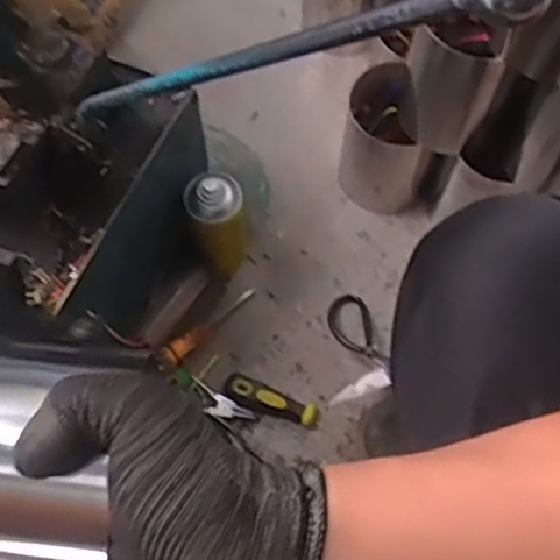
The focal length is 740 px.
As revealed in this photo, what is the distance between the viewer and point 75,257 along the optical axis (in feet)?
2.156

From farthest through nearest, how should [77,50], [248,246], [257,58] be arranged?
[248,246] > [77,50] > [257,58]

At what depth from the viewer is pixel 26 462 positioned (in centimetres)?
27.7

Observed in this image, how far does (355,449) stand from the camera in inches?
33.62

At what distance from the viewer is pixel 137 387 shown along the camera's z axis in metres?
0.284

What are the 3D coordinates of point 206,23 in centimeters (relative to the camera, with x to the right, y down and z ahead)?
(-11.7, -40.9, 115.7)

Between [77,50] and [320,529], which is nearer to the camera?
[320,529]

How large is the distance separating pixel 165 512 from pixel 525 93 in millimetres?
660

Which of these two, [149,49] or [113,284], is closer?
[113,284]

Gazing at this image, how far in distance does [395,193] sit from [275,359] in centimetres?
26.6

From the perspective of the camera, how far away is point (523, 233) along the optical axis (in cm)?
42.2

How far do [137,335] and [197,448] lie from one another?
56.1cm

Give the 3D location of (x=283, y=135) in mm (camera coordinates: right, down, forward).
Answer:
(5, -197, 1000)

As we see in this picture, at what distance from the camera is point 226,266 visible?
0.913 metres

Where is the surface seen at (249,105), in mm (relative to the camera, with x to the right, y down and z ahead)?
(-41, -238, 997)

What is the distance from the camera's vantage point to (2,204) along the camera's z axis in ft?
2.137

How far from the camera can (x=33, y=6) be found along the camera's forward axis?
3.099 ft

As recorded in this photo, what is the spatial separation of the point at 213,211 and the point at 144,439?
53.4 centimetres

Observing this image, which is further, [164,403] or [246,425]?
[246,425]

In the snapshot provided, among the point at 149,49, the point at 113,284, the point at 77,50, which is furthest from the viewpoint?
the point at 149,49

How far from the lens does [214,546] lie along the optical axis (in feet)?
0.887

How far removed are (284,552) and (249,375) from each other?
591mm

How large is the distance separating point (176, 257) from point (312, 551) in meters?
0.628
